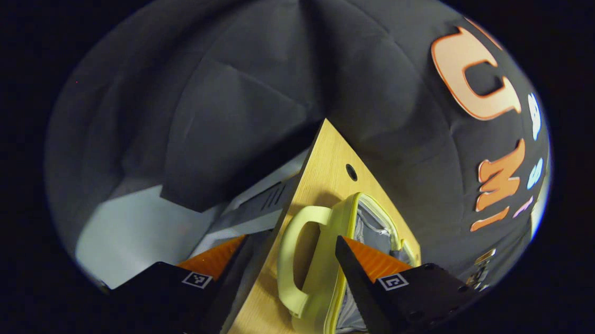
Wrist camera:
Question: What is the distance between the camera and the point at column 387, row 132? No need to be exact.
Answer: ~17 inches

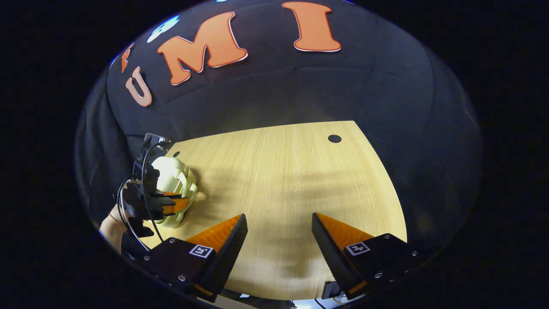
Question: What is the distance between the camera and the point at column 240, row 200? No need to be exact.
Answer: ~16 inches

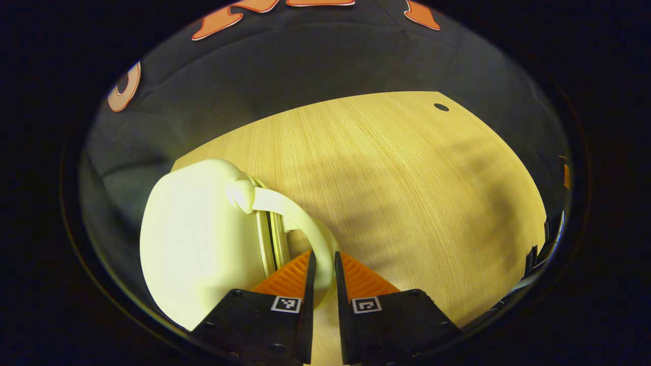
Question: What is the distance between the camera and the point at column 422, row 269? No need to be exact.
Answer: ~7 inches

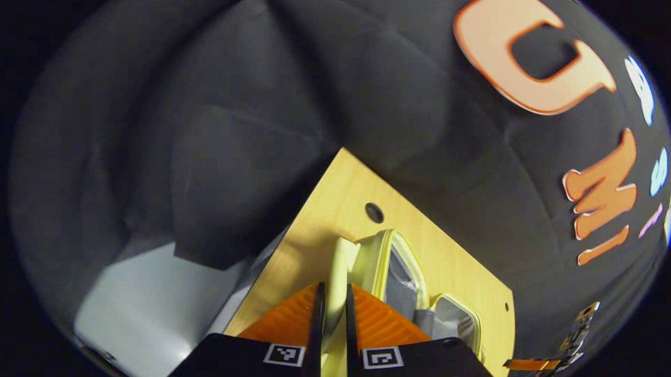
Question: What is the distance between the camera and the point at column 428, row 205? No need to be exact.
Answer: ~23 inches

